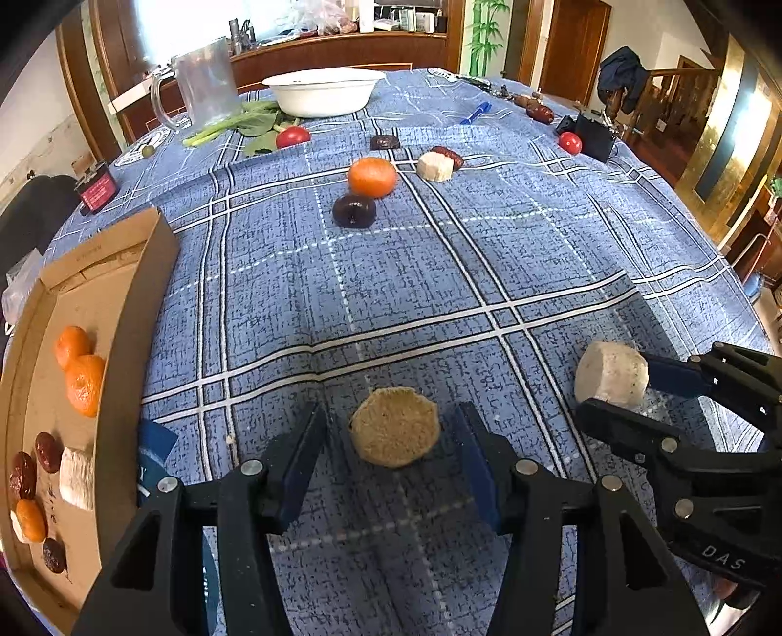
A string stretched from the white bowl near (311, 93) to the orange near (373, 175) would measure 181 mm.
In reality, the dark fruit near (354, 211) is 27 mm wide.
The segment joining the dark fruit near (354, 211) and the cardboard tray near (137, 246) has a length of 175 mm.
